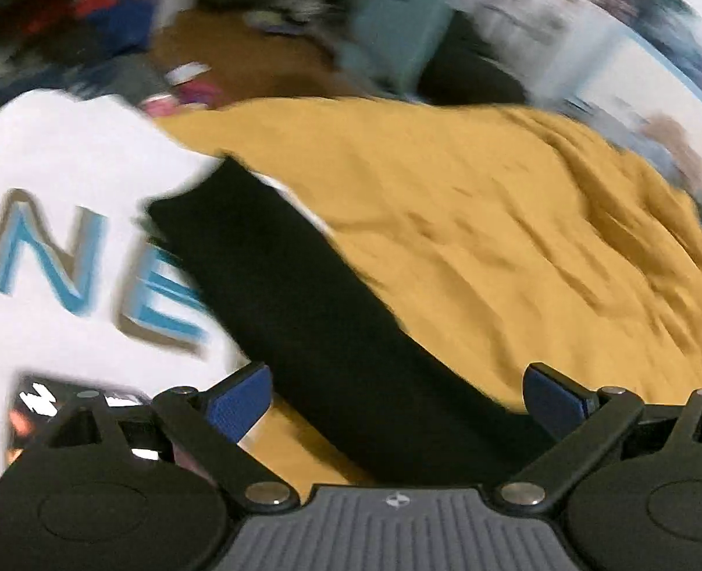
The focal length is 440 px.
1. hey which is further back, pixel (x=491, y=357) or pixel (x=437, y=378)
pixel (x=491, y=357)
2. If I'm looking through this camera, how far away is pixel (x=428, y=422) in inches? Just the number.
10.6
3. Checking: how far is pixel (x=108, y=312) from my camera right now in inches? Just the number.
7.9
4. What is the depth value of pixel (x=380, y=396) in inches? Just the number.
10.3
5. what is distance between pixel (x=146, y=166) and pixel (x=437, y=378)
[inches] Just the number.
10.0
